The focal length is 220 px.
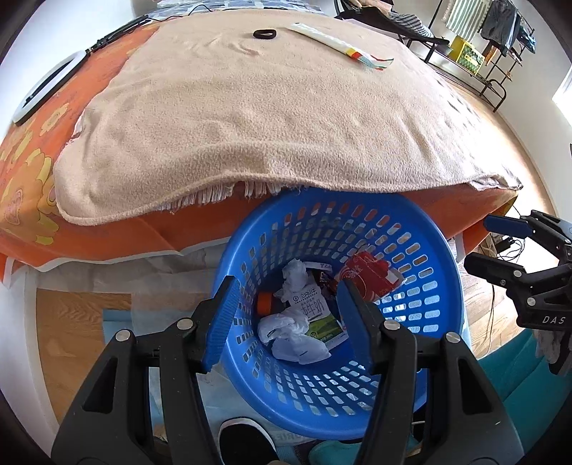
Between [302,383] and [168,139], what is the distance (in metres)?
0.306

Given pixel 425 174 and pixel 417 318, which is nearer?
pixel 425 174

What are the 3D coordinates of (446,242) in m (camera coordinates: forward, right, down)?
(0.196, 0.175, 0.019)

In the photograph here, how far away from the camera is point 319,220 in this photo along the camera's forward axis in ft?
0.878

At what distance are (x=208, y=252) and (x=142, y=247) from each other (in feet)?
0.531

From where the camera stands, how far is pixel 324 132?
15.5cm

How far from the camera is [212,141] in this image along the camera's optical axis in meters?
0.135

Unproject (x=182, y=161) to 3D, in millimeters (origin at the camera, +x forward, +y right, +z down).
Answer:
(121, -64, -39)

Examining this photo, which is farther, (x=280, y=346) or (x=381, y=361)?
(x=280, y=346)

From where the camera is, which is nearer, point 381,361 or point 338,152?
point 381,361

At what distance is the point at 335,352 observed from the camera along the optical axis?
0.328 meters

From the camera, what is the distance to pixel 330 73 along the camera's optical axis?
0.200 meters

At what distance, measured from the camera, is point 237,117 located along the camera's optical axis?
0.146 m

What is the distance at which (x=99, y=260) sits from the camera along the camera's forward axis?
0.240m

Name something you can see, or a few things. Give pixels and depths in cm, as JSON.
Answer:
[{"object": "blue laundry-style basket", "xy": [444, 298], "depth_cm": 19.1}, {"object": "milk carton", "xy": [318, 315], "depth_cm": 35.1}]

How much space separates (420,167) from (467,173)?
3.21 inches

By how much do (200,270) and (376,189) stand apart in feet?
1.134

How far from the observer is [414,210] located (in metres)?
0.209
